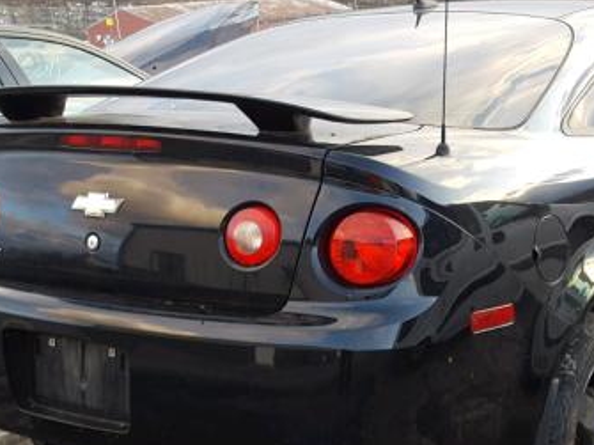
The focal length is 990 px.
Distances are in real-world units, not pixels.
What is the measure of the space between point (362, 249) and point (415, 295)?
0.15 meters

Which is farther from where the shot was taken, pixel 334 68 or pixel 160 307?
pixel 334 68

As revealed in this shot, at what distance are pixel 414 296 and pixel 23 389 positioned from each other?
1.05 meters

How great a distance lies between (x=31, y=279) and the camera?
2548mm

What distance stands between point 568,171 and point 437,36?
0.81 meters

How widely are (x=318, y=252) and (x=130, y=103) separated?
1.10 metres

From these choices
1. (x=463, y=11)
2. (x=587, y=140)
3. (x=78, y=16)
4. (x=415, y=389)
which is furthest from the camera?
(x=78, y=16)

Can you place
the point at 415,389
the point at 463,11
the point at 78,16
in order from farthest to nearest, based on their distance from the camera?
the point at 78,16 > the point at 463,11 > the point at 415,389

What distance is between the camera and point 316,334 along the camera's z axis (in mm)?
2128

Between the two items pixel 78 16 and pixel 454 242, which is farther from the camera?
pixel 78 16

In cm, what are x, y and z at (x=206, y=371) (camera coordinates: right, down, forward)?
(-20, 33, 220)

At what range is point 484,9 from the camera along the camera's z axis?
348 centimetres

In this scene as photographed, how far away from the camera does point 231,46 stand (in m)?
3.76

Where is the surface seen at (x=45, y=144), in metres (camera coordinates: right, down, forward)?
(-0.64, -0.20, 2.59)

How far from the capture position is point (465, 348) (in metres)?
2.22

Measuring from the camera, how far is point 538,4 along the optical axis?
11.4 ft

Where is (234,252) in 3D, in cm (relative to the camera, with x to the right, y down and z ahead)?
(-14, 7, 224)

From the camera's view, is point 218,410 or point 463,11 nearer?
point 218,410

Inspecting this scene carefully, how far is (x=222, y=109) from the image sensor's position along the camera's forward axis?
8.80ft

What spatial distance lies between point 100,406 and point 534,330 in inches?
42.1

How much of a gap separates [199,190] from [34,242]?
50 cm

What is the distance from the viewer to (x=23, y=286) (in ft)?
8.38

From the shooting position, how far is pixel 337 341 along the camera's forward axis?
6.90 ft
